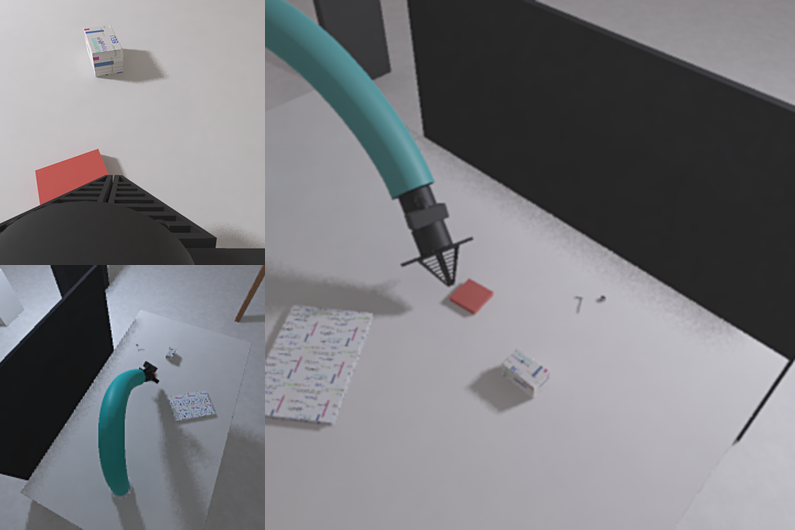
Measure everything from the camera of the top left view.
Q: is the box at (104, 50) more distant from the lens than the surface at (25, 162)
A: Yes
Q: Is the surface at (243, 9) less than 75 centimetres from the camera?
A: Yes
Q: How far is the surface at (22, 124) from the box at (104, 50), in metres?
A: Around 0.117 metres
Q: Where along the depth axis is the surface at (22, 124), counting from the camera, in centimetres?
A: Around 18.4 centimetres
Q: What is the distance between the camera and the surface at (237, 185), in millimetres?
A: Around 153 millimetres
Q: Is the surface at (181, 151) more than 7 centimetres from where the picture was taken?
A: Yes
